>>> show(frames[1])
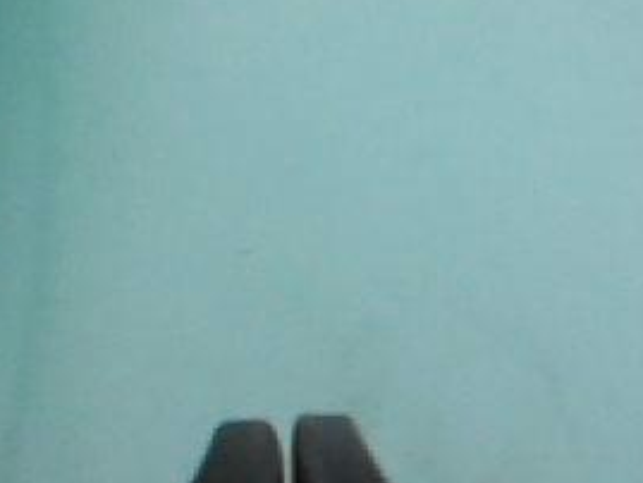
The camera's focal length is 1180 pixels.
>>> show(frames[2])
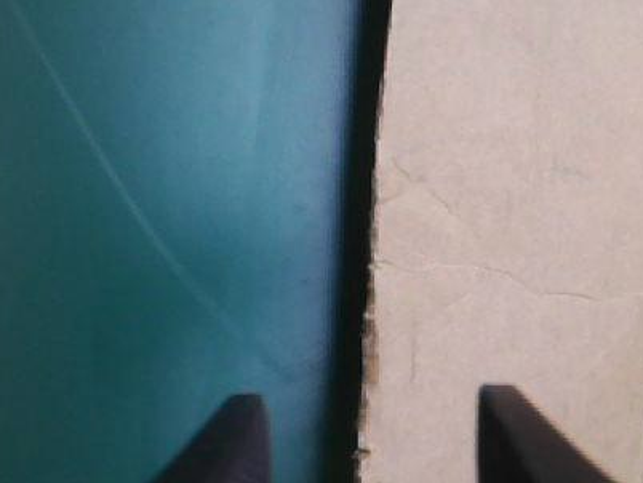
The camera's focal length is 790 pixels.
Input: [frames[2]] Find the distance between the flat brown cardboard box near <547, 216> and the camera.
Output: 22.0cm
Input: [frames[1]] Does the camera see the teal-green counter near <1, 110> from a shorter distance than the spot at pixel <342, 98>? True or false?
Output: true
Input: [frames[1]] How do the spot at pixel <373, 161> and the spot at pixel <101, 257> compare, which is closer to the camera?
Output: the spot at pixel <101, 257>
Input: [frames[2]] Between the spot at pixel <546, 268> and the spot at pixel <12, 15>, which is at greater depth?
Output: the spot at pixel <546, 268>
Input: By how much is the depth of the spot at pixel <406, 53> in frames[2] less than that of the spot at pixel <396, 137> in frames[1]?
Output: 23.5cm
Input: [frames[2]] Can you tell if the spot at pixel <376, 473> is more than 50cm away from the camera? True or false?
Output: false
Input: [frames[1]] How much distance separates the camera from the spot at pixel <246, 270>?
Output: 39.0cm
